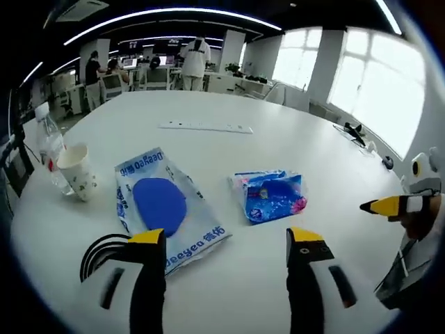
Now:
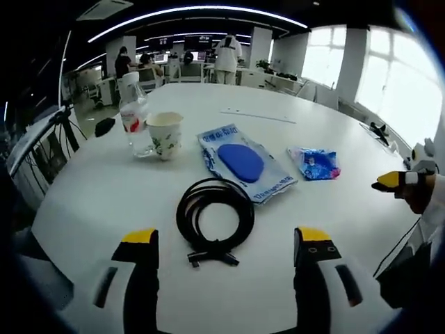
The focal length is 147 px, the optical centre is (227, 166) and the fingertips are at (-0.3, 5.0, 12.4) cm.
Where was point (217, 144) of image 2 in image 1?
[135, 179]
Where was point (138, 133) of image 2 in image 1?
[55, 172]
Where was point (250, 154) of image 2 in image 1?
[171, 192]
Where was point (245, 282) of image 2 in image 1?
out of view
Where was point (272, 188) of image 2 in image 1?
[190, 248]
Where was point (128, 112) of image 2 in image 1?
[42, 151]
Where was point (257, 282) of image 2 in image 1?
out of view
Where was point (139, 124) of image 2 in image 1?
[52, 163]
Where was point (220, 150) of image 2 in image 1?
[136, 188]
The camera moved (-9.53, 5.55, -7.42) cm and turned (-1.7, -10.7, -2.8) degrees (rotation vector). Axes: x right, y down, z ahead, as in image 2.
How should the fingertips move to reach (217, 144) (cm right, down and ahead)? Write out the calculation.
Same point in image 1: (135, 179)
Lens distortion: too large to triangulate
Depth by eye ≈ 31.6 cm
Right of the camera ≈ -2.0 cm
Down from the camera ≈ -4.7 cm
Offset = (right, down, depth) - fingertips = (-2.0, -4.7, 31.6) - (-0.3, 5.0, 12.4) = (-1.7, -9.7, 19.2) cm
If I closed now, would that point be between the fingertips? no
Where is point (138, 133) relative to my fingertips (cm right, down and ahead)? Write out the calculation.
Same point in image 1: (55, 172)
Lens distortion: too large to triangulate
Depth by eye ≈ 23.6 cm
Right of the camera ≈ -16.7 cm
Down from the camera ≈ -6.2 cm
Offset = (right, down, depth) - fingertips = (-16.7, -6.2, 23.6) - (-0.3, 5.0, 12.4) = (-16.4, -11.2, 11.2) cm
If I closed now, would that point be between the fingertips? no
